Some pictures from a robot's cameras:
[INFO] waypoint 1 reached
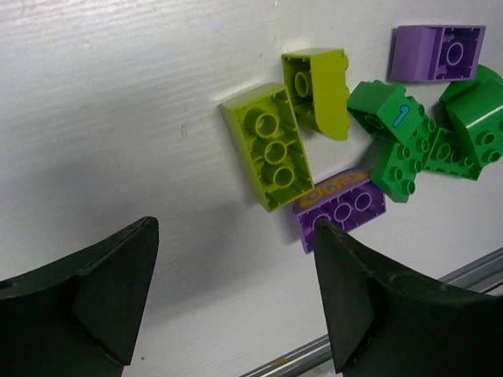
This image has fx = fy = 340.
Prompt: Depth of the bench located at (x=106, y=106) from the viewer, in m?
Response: 0.165m.

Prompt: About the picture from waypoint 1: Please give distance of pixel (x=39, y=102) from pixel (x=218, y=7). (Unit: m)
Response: 0.096m.

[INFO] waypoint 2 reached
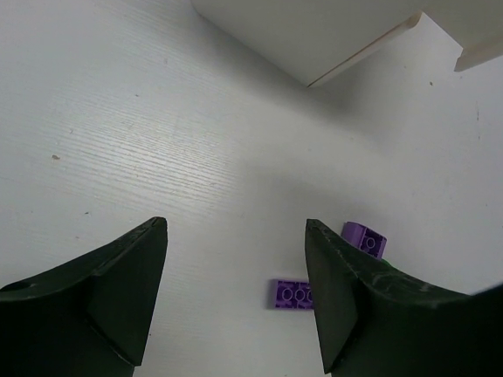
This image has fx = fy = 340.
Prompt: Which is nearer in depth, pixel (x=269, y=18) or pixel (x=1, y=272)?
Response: Pixel (x=1, y=272).

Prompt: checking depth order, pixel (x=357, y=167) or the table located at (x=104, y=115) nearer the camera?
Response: The table located at (x=104, y=115).

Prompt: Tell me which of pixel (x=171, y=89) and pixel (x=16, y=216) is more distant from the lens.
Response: Pixel (x=171, y=89).

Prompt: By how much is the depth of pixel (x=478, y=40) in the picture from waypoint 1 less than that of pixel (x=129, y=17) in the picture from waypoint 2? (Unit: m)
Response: 0.155m.

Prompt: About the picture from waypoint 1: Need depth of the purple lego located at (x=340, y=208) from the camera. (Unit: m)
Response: 0.222m.

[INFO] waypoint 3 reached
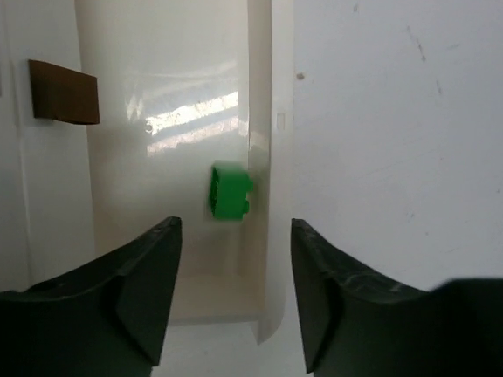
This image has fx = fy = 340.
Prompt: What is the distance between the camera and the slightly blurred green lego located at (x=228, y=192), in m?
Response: 0.241m.

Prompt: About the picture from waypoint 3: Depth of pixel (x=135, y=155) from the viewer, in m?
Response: 0.255m.

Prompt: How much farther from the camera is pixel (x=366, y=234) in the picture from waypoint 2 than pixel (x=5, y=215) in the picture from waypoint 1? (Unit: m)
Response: 0.279m.

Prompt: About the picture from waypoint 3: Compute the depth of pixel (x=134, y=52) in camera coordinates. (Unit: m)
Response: 0.248m.

